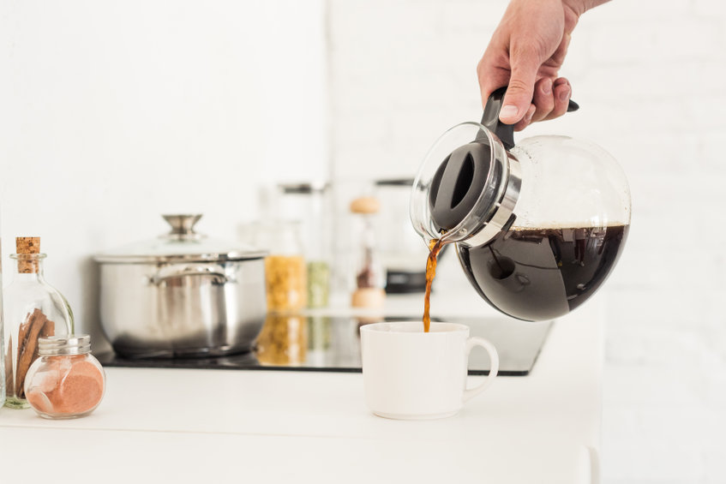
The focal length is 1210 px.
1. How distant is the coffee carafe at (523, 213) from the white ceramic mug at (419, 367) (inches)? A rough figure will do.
Around 7 inches, point to point.
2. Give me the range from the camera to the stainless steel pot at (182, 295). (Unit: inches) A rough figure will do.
Estimated at 49 inches.
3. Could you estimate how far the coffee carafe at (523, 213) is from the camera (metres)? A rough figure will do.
1.04 metres.
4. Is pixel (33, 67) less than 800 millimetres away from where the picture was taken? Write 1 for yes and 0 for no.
0
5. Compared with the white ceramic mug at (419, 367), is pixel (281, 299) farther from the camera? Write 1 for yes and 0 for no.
1
